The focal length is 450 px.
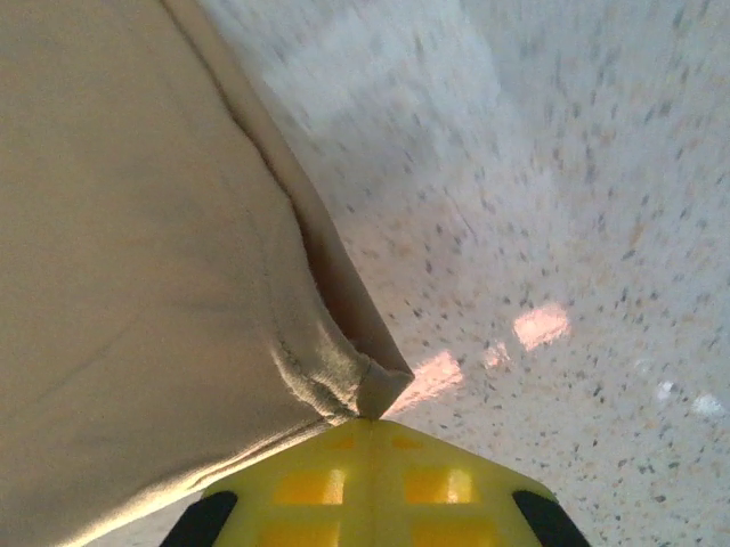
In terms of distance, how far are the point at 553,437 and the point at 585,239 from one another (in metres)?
0.076

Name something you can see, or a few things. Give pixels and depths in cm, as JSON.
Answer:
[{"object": "tan t-shirt", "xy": [137, 228], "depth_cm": 14.3}]

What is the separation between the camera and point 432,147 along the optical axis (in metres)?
0.140

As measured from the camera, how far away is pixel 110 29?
0.127 meters

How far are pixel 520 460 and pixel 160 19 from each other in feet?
0.629

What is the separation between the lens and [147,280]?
148 millimetres

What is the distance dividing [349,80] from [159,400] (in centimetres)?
12.7

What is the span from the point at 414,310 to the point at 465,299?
0.018m

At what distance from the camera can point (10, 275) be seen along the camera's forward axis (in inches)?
5.86

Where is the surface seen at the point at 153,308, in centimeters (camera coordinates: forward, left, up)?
(15.0, 7.2, -1.0)

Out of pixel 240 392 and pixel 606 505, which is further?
pixel 606 505

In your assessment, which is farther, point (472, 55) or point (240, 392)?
point (240, 392)

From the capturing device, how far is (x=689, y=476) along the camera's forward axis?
171mm

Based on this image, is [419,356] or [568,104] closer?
[568,104]

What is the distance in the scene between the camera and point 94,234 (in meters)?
0.144

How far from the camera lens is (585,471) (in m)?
0.171

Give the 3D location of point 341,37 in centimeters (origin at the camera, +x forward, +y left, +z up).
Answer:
(13.2, 0.7, 7.2)

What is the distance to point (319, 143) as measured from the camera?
0.141 meters
